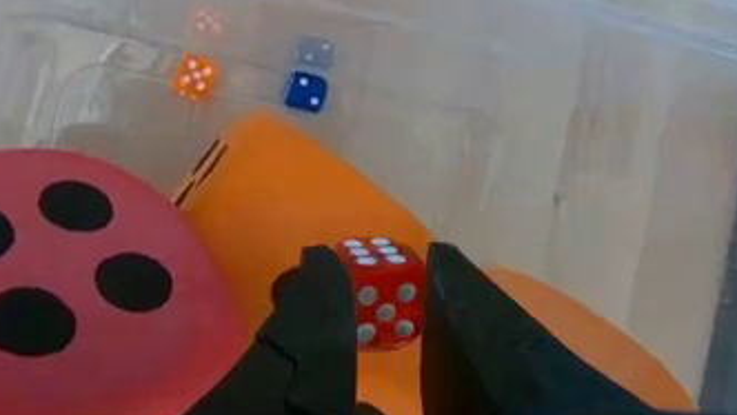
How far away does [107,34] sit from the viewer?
260 mm

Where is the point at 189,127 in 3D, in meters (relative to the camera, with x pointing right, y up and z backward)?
(-0.070, 0.031, -0.275)

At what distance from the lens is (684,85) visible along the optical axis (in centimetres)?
34.5

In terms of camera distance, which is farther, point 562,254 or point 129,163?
point 562,254

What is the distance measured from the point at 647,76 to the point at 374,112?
0.132 meters

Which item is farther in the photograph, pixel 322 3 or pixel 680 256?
pixel 680 256

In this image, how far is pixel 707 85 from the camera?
349 mm

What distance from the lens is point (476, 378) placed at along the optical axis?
70 mm

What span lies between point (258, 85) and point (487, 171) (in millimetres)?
107

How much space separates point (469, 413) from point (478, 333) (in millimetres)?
15

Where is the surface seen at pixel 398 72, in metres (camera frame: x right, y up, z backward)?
(0.012, 0.057, -0.299)

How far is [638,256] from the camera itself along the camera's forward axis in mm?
352

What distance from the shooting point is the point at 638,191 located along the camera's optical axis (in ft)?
1.137

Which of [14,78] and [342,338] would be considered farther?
[14,78]

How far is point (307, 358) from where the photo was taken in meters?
0.072

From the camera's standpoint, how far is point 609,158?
0.339m

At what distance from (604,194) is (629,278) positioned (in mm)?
43

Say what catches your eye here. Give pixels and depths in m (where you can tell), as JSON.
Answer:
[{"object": "tiny red die", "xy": [378, 289]}, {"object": "tiny orange die", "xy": [200, 78], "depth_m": 0.273}, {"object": "tiny blue die", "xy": [303, 89], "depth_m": 0.281}]
